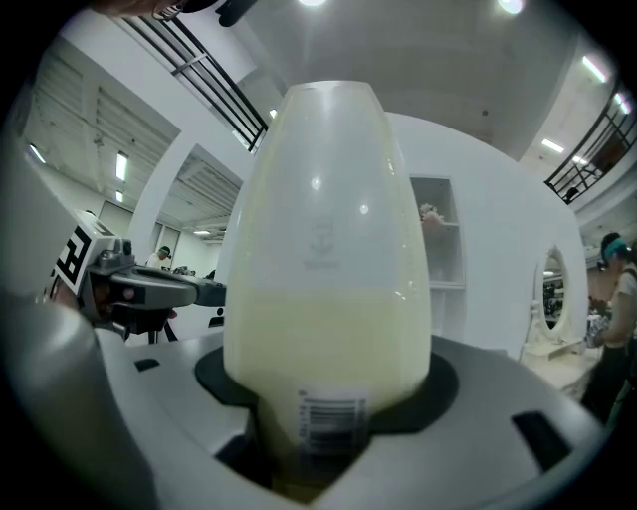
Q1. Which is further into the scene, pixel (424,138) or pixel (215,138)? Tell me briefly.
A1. It's pixel (215,138).

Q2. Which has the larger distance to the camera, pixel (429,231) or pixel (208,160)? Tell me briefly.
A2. It would be pixel (208,160).

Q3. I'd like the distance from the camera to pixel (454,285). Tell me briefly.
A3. Depth: 53 centimetres.

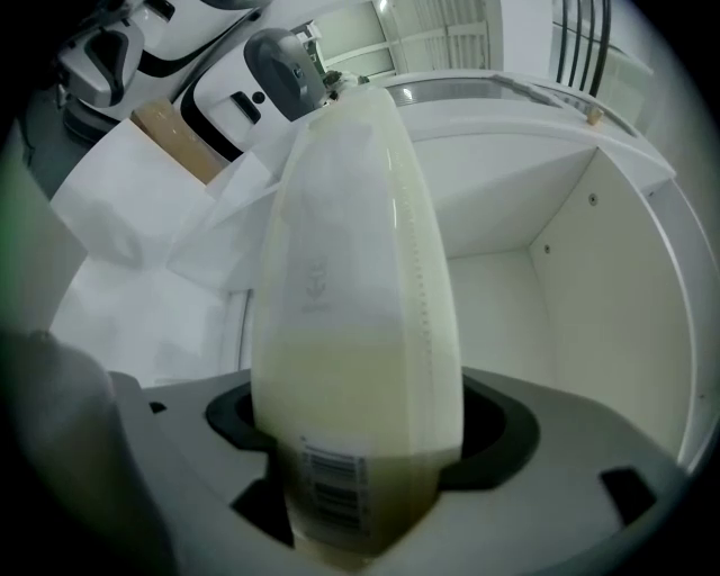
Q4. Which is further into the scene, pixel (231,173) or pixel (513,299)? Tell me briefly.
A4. It's pixel (231,173).

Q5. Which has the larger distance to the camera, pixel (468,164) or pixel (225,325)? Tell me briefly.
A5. It would be pixel (225,325).

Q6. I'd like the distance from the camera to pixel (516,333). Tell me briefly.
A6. Depth: 21 centimetres.

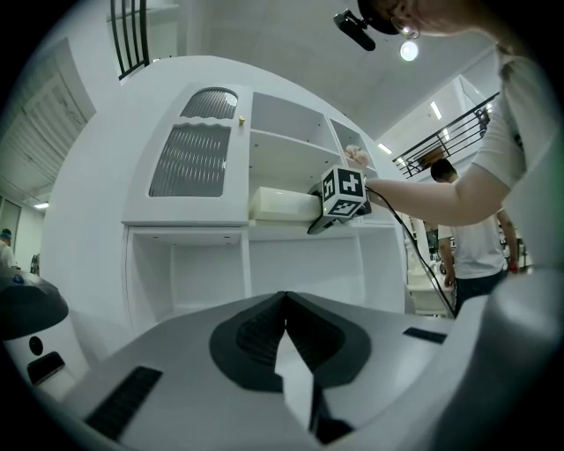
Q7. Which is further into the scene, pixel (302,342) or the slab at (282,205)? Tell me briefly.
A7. It's the slab at (282,205).

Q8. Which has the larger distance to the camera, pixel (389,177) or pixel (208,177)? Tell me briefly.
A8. It would be pixel (389,177).

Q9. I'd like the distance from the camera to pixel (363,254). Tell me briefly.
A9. Depth: 69 centimetres.

